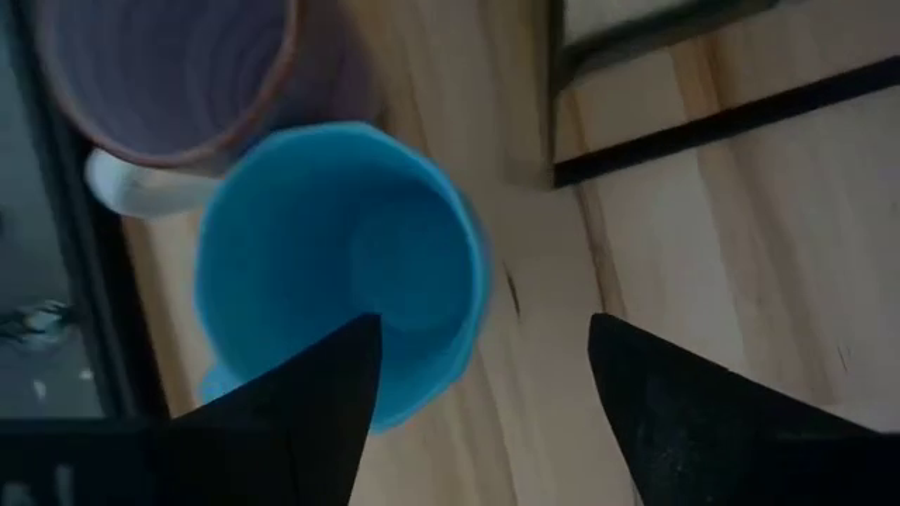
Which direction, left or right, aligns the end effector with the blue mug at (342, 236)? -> left
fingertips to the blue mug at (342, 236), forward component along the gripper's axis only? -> 9.6 cm
